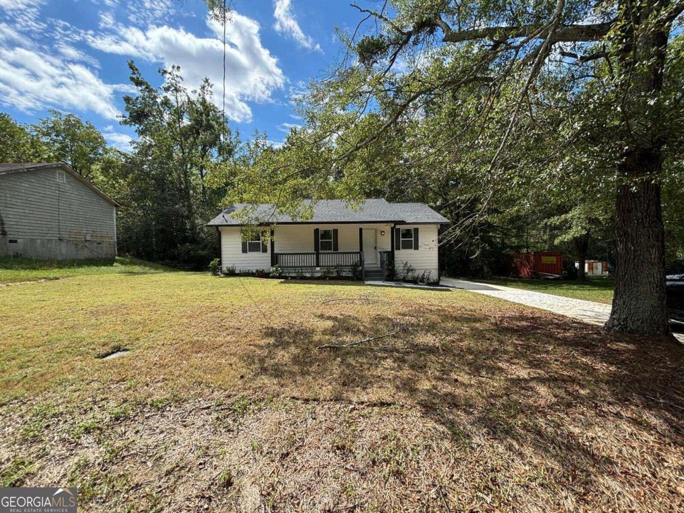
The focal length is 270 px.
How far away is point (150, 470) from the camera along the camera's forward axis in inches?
67.9

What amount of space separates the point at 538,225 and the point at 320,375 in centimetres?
1952

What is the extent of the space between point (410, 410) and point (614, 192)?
4.62 m

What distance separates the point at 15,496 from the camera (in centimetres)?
159

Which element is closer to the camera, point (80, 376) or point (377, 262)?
point (80, 376)

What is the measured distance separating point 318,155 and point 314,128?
0.54 meters

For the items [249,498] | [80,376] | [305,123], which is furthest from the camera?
[305,123]

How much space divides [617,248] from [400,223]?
9.06 meters

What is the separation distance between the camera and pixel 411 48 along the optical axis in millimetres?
5379

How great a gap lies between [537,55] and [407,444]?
459 cm

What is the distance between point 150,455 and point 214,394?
759 mm

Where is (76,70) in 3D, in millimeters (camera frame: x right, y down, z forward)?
(-10805, -7579, 10961)

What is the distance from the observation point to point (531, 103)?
3512 mm

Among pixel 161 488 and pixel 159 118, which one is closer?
pixel 161 488

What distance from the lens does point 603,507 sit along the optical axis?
1.52 metres

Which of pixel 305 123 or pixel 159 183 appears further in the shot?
pixel 159 183

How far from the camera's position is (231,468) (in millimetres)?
1756

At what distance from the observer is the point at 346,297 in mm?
7594

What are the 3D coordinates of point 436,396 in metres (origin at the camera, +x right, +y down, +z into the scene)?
(0.91, 1.35, 2.60)

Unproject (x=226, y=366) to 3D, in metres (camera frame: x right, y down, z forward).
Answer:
(-1.37, 1.31, 3.19)

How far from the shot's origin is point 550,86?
381 centimetres

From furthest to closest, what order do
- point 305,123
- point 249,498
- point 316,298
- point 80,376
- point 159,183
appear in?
point 159,183 > point 316,298 > point 305,123 > point 80,376 > point 249,498

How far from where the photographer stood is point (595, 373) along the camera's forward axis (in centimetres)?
307
